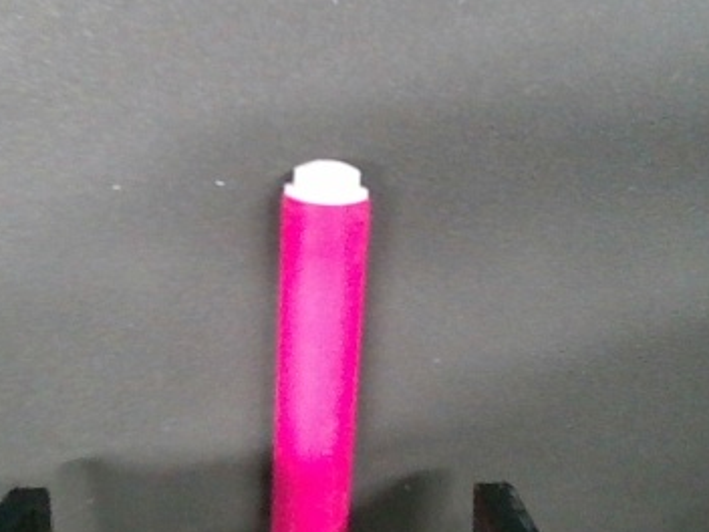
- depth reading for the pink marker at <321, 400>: 15 centimeters
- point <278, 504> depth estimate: 16 centimeters
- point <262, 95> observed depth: 14 centimeters
